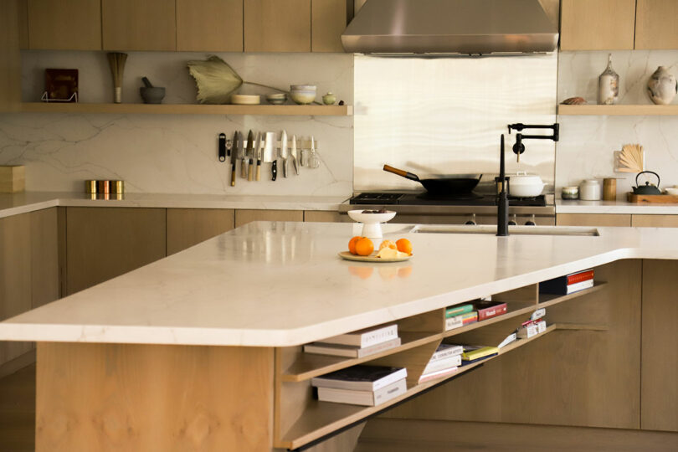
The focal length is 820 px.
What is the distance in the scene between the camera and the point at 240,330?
1.73 m

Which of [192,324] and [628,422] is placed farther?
[628,422]

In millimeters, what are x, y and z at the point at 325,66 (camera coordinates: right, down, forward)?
(-91, -1046, 5391)

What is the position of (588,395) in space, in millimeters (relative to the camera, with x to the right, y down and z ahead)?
(1048, 714, 3459)

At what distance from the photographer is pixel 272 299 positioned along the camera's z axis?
2.06m

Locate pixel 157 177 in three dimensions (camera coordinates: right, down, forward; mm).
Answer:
(-1224, -331, 5551)

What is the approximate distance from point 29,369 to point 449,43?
9.94 ft

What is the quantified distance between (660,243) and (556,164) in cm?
229

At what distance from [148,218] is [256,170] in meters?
0.86

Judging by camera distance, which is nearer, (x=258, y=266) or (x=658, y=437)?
(x=258, y=266)

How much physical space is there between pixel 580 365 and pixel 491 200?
5.12 ft

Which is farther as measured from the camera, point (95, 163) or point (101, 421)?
point (95, 163)

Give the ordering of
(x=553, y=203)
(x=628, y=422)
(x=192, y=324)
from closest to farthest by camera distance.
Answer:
(x=192, y=324), (x=628, y=422), (x=553, y=203)

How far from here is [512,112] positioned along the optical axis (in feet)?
17.4

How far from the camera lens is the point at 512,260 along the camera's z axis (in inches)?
106

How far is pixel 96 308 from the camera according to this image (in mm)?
1924

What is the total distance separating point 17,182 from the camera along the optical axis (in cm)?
542

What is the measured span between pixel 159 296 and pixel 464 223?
9.27 ft

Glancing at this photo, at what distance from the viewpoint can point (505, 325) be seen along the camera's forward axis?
274 cm

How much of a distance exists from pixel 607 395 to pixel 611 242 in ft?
2.41

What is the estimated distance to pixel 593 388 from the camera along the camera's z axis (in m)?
3.45

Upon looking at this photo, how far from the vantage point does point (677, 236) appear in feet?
10.7

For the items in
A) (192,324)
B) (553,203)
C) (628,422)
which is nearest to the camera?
(192,324)
